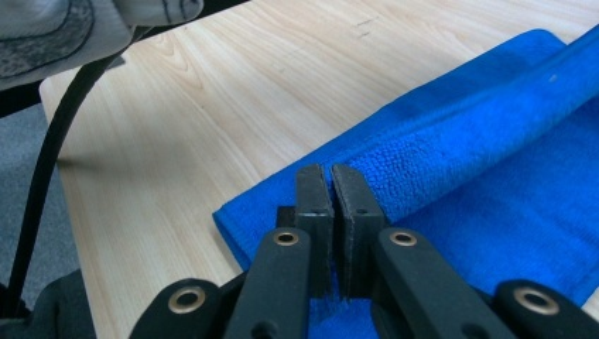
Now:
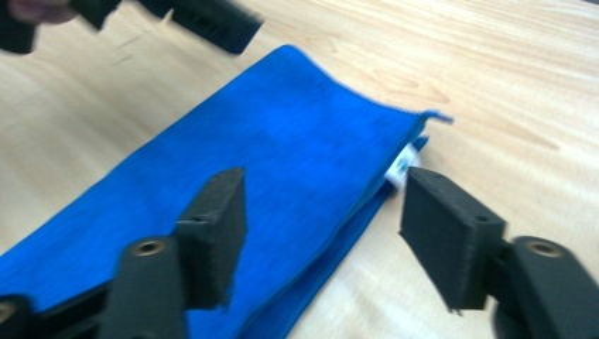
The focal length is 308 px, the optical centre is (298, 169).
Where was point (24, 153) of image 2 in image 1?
[300, 90]
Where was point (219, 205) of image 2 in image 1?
on the gripper
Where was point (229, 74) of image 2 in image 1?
[469, 54]
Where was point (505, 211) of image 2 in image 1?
out of view
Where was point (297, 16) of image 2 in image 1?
[522, 17]
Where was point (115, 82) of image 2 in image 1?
[361, 50]
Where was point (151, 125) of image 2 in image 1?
[406, 84]
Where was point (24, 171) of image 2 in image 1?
[304, 102]
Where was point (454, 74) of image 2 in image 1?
out of view
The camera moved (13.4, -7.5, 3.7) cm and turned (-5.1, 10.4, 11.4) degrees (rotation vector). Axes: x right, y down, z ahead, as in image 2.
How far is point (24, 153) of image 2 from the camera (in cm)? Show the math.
Same point in image 1: (300, 90)
Lens distortion: small
With the camera's turn undone = (300, 90) rotated by (5.1, -10.4, -11.4) degrees = (224, 65)
Parallax in x = 224 − 24 = 200 px
Pixels from centre = 224 − 298 = -74 px
Depth = (focal length × move right − pixels from centre × move ahead) / parallax = (308 × 13.4 − (-74) × 3.7) / 200 = (4127.2 − (-273.8)) / 200 = 4401 / 200 = 22.0 cm
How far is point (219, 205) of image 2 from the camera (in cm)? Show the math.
Same point in image 1: it moves with the camera, so can't triangulate
Depth by eye ≈ 7.5 cm
